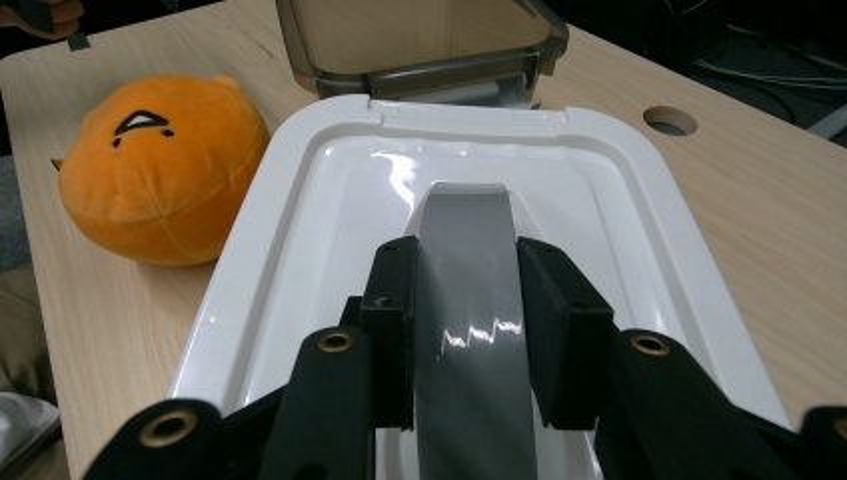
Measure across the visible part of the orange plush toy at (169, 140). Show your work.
Real span ≈ 12.1 cm
Opposite edges: (120, 255), (197, 78)
Span in the image = √((197 - 120)² + (255 - 78)²) = 193 px
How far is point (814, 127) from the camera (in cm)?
148.1
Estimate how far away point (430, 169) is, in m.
0.198
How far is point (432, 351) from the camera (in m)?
0.084
